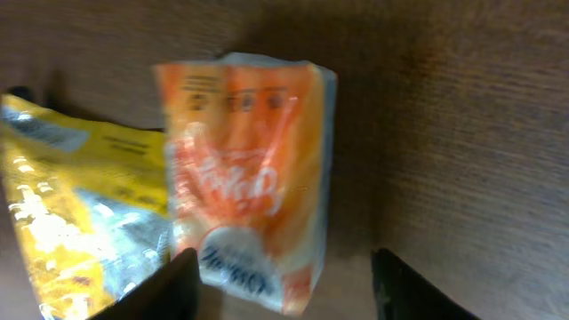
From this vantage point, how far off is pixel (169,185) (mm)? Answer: 115 mm
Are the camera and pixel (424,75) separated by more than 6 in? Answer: No
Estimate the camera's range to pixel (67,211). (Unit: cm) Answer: 13.7 cm
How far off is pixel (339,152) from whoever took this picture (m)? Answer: 0.099 m
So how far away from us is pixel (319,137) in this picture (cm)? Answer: 7.6 cm
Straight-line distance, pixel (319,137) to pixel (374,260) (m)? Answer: 0.048 m
